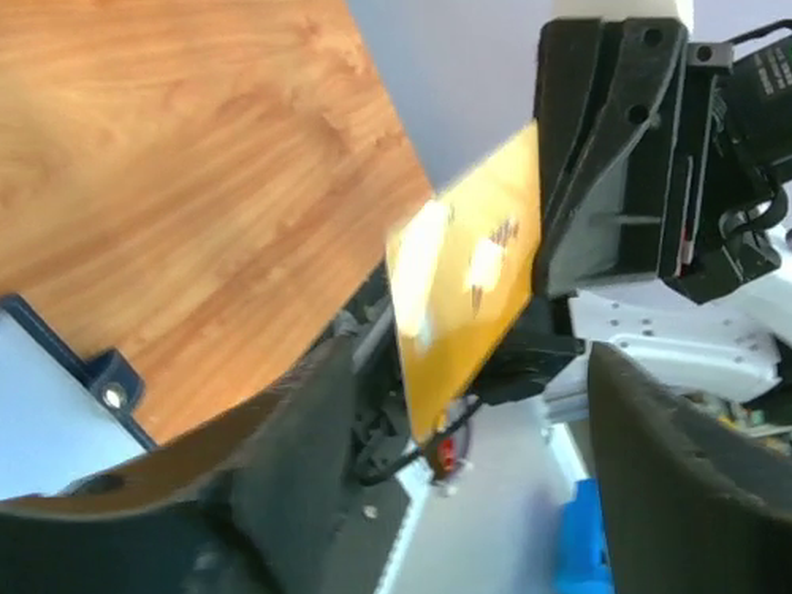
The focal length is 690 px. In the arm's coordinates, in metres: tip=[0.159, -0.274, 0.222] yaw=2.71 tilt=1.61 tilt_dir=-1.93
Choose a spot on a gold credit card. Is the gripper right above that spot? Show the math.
Gold credit card: pixel (464, 246)
Going straight down, the gripper lands at: (424, 370)
Error right in the picture ≈ -0.003 m
Error up in the picture ≈ 0.031 m
Picture right, in the arm's axes = (cos(yaw), sin(yaw)) = (cos(2.71), sin(2.71)) = (-0.908, 0.418)
Picture up, in the arm's axes = (-sin(yaw), cos(yaw)) = (-0.418, -0.908)
Move = error right × picture right + error up × picture up = -0.003 × (-0.908, 0.418) + 0.031 × (-0.418, -0.908) = (-0.010, -0.029) m
Target = tip + move = (0.159, -0.274) + (-0.010, -0.029) = (0.149, -0.303) m
Distance to move = √((-0.010)² + (-0.029)²) = 0.031 m
Lined up (within 0.02 m)? 0.031 ≥ 0.02, so no
